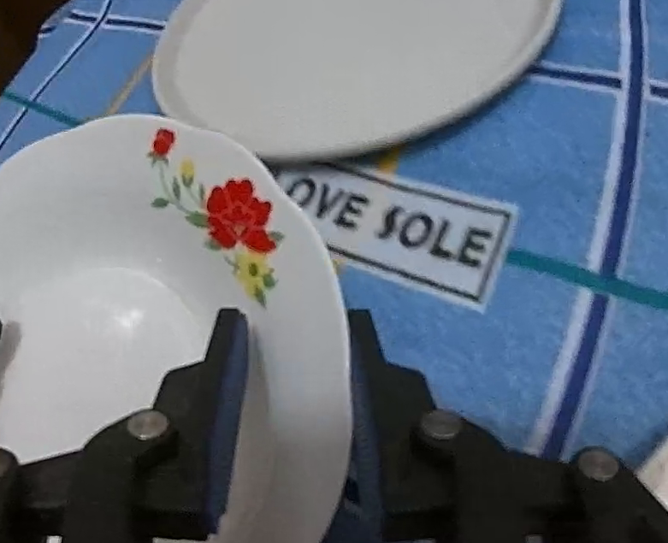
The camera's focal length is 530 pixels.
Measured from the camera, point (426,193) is 6.7 inches away.
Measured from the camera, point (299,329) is 4.7 inches away.
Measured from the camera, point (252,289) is 5.2 inches away.
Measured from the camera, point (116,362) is 6.1 inches away.
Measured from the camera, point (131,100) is 9.7 inches away.
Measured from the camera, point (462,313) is 5.8 inches away.
